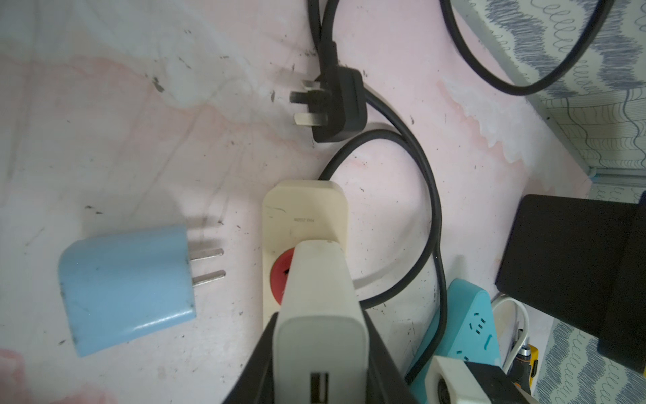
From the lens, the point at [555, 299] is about 0.274m away.
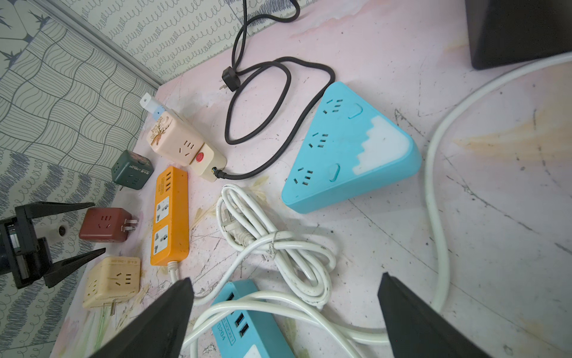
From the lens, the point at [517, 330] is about 0.132m away.
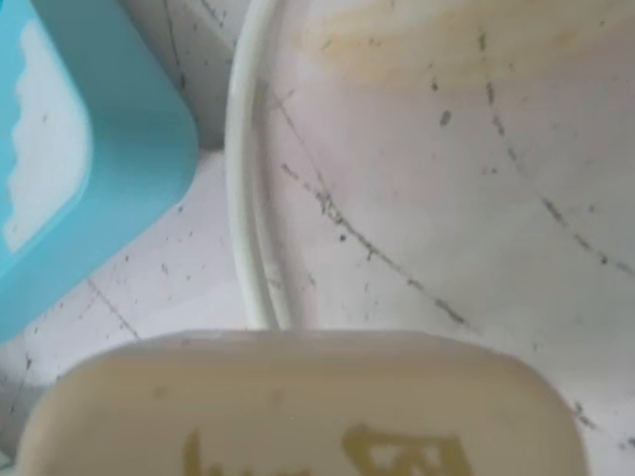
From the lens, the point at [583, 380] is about 0.147m away.
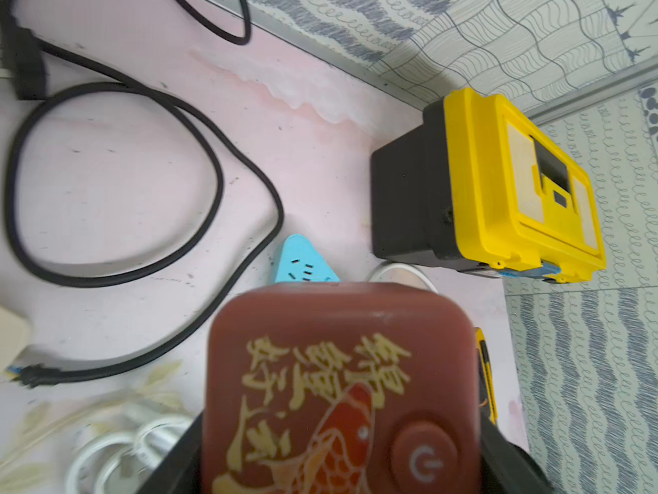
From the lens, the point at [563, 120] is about 0.660m away.
